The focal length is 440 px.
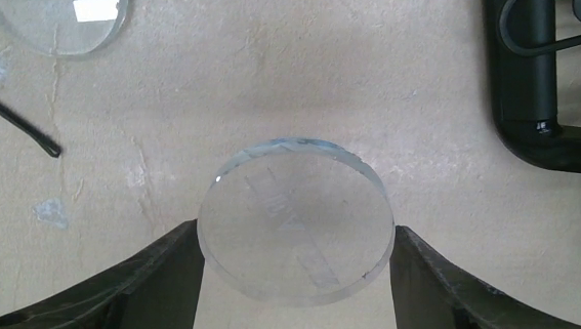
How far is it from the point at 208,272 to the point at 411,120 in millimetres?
136

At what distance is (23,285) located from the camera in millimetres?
252

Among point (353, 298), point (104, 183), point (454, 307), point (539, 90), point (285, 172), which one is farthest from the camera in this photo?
point (353, 298)

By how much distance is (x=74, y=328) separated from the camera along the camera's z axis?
68mm

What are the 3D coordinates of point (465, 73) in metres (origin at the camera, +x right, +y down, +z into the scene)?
(0.081, -0.042, 0.198)

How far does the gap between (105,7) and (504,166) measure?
0.658ft

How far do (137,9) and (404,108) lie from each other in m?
0.13

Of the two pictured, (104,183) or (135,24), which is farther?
(104,183)

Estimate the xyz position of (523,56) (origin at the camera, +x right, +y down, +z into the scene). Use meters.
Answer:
(0.095, -0.044, 0.174)

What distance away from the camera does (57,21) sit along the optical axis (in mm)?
196

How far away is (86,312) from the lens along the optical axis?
0.08 metres

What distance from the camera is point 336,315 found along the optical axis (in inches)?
10.03

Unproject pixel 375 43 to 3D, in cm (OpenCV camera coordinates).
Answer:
(3.8, -5.4, 19.5)

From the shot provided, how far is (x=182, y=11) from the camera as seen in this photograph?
0.19m

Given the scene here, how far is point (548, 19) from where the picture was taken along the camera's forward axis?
16.6cm

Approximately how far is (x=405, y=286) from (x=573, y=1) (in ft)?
0.43

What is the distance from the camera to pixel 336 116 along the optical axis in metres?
0.21

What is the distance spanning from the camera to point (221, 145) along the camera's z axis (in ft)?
0.71

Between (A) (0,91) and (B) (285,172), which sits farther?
(A) (0,91)

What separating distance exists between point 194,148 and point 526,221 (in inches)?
6.96

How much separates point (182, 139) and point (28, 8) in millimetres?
85

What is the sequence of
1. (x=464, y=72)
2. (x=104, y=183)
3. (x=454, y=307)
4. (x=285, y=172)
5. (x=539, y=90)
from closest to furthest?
1. (x=454, y=307)
2. (x=285, y=172)
3. (x=539, y=90)
4. (x=464, y=72)
5. (x=104, y=183)
